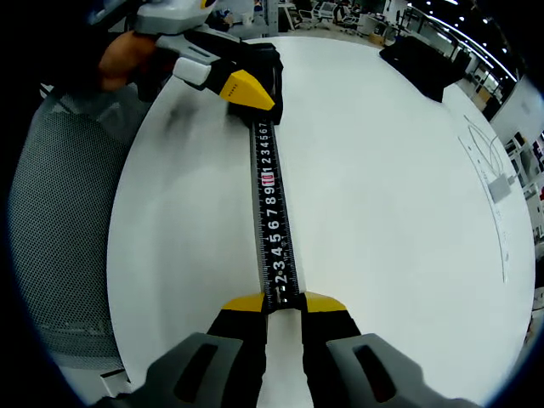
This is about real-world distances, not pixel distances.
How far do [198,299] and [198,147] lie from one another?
154mm

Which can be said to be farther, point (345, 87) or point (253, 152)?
point (345, 87)

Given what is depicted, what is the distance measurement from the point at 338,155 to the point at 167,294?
0.688 ft

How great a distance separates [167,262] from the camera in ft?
0.435

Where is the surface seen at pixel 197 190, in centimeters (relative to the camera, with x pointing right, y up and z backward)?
(-7.7, 1.7, -15.8)

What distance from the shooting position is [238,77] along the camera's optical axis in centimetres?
12.0

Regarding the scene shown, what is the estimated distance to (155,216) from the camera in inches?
5.85

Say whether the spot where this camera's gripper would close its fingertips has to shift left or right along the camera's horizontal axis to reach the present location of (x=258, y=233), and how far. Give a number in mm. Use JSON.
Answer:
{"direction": "left", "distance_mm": 19}

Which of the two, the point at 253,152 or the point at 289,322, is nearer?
the point at 289,322

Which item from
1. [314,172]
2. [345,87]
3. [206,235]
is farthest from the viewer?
[345,87]

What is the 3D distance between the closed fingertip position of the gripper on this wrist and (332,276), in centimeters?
3.8

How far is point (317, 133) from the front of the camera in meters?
0.182

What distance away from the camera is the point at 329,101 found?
206 millimetres

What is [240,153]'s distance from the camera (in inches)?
6.78

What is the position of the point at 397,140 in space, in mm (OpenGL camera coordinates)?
(150, 87, -182)

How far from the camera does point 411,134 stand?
7.43 inches

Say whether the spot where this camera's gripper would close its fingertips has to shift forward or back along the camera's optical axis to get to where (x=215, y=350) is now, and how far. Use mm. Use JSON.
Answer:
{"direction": "back", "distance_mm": 76}

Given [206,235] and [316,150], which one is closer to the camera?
[206,235]

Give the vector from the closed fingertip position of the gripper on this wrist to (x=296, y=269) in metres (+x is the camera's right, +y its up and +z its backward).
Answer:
(0.009, 0.016, -0.006)

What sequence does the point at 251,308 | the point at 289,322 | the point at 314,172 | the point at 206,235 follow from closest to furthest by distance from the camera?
the point at 251,308 → the point at 289,322 → the point at 206,235 → the point at 314,172

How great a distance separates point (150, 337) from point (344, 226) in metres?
0.210

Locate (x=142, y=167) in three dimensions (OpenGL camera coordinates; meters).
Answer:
(-0.171, 0.052, -0.173)

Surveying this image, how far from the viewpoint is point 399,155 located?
0.568 feet

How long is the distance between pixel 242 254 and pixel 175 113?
22.9cm

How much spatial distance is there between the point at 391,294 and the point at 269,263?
0.355 feet

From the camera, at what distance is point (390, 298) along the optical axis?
119mm

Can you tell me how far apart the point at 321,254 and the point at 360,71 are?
35.6 cm
